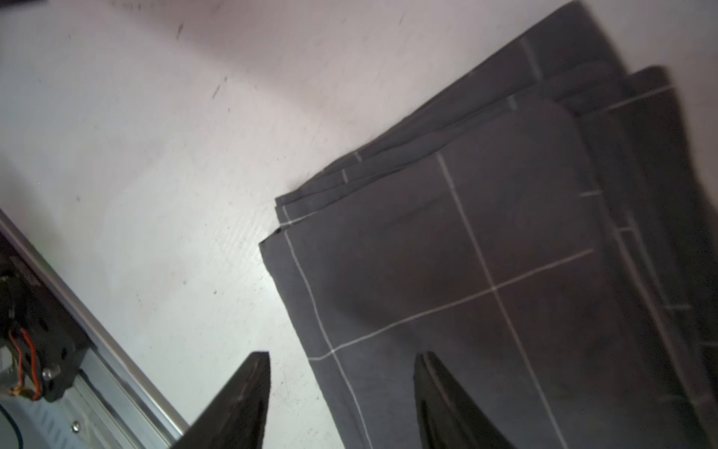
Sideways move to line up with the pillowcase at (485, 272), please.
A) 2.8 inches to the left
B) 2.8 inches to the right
B
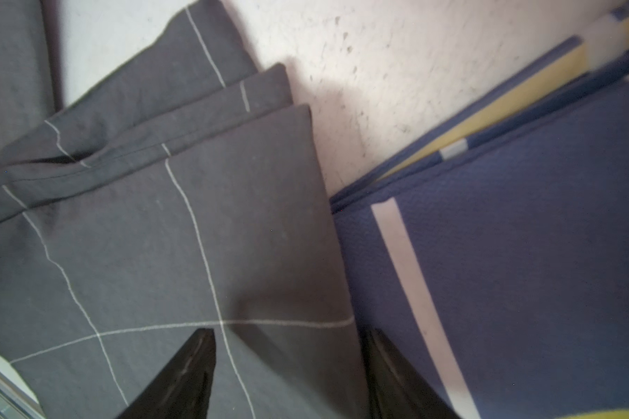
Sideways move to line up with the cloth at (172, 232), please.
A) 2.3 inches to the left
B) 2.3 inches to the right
A
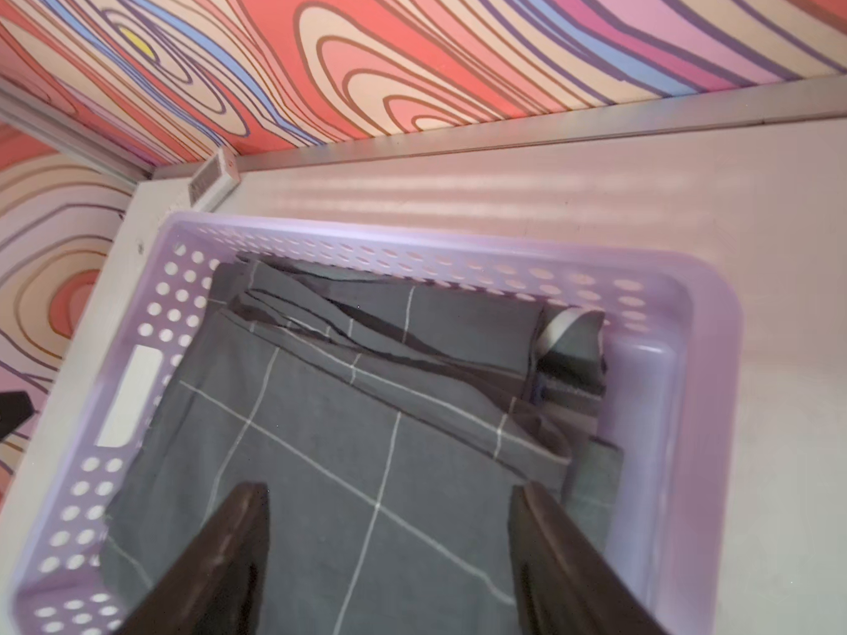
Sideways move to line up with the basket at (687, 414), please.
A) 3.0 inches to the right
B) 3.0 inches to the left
A
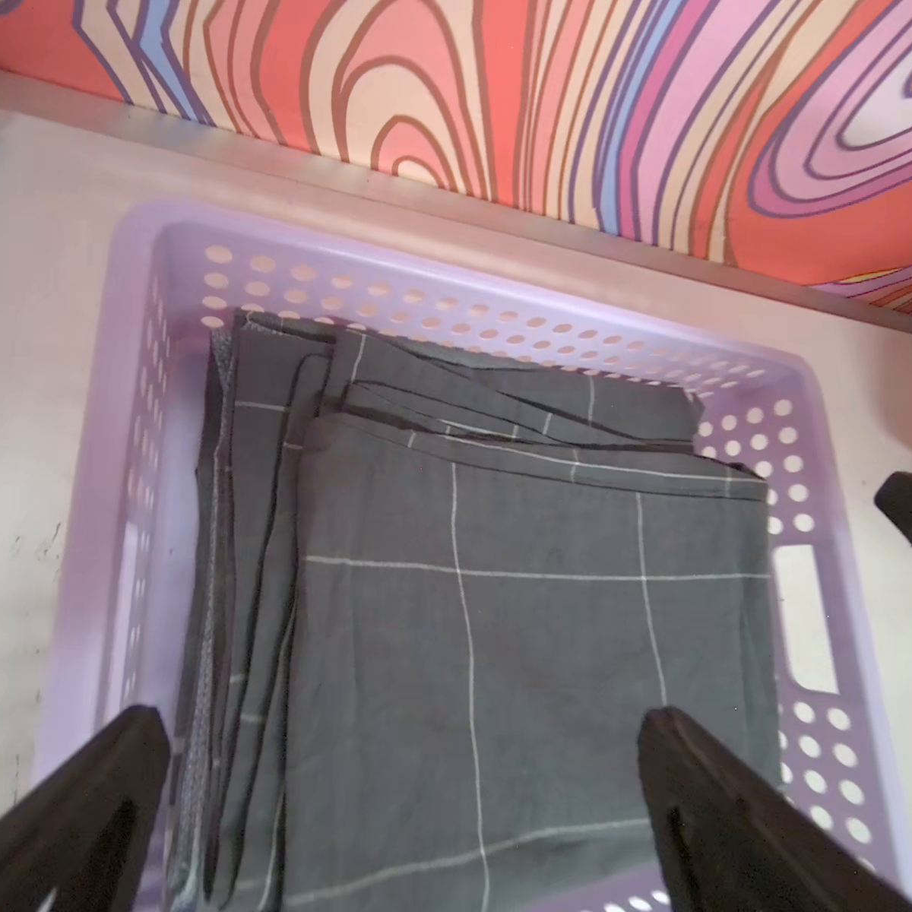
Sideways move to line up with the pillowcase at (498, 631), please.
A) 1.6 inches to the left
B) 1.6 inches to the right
B
